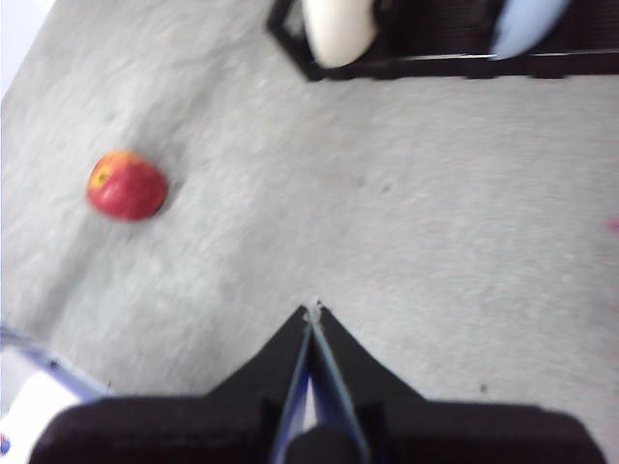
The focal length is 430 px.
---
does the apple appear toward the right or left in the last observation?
left

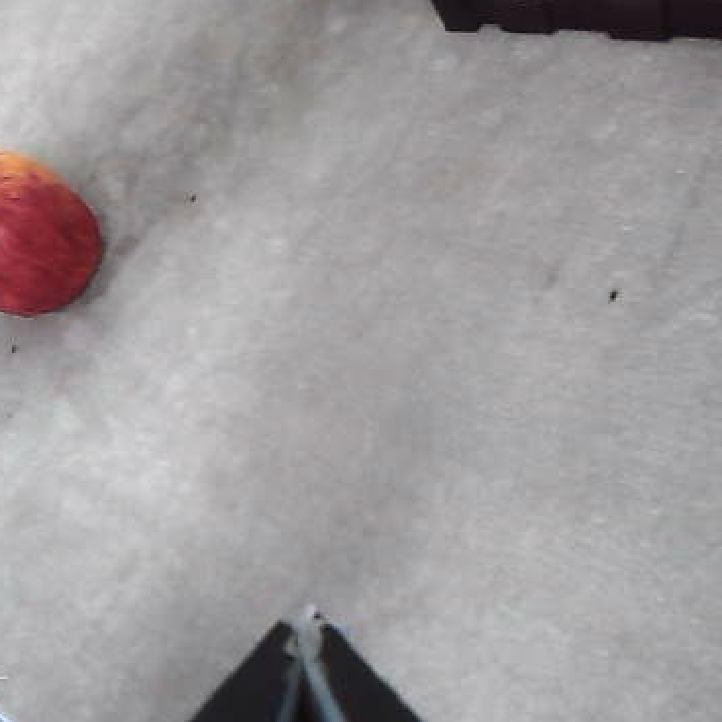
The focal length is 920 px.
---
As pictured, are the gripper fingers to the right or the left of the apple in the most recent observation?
right

